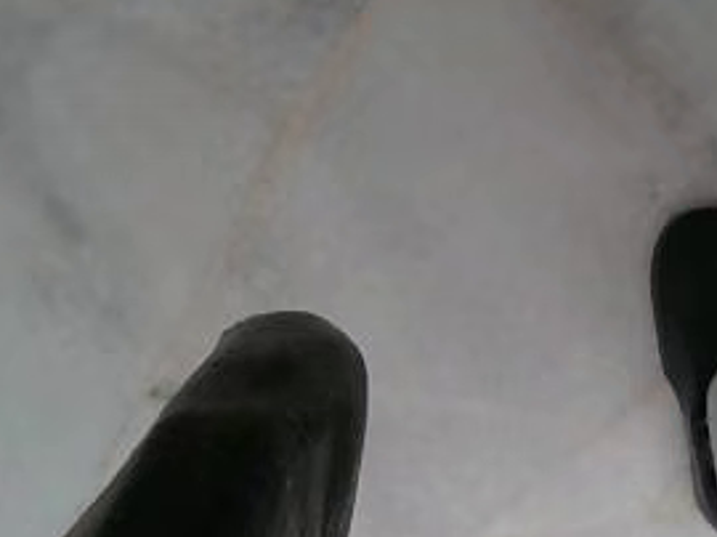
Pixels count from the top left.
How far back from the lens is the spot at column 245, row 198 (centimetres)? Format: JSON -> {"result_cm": 66.3}
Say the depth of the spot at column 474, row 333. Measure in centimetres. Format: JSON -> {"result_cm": 63.7}
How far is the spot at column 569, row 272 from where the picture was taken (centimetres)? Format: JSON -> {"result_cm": 62.3}
